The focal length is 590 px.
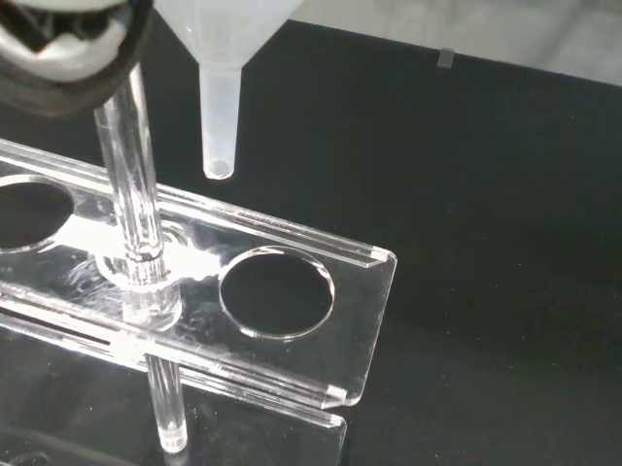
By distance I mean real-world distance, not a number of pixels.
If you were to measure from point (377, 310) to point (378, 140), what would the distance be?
1.302ft

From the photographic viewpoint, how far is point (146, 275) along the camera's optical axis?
0.233 m

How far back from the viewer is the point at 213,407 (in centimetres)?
38.4

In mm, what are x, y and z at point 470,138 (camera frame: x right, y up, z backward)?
(163, 99, -616)

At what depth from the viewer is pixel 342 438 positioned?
0.375 m

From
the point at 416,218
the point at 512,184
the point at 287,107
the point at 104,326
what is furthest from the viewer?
the point at 287,107

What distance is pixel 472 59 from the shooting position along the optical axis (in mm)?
730

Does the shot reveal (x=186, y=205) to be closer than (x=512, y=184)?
Yes

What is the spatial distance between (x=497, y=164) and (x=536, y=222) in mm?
82

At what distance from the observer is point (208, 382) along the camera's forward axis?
39.6 cm

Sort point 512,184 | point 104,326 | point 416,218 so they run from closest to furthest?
1. point 104,326
2. point 416,218
3. point 512,184

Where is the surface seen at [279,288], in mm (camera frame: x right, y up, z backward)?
(-14, -22, -234)

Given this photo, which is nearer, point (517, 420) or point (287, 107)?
point (517, 420)

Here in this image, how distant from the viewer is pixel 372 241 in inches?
19.77

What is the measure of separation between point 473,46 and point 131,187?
31.74 inches

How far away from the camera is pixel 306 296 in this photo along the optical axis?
0.763ft

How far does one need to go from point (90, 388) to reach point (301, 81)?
41.2 cm

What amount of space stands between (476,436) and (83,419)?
0.250 meters

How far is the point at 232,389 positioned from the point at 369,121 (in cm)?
33.8

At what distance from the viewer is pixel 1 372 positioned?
39.3cm

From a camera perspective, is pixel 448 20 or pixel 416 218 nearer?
pixel 416 218

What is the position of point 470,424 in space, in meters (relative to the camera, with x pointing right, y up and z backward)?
(0.103, -0.125, -0.392)

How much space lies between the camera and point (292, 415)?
0.384 metres
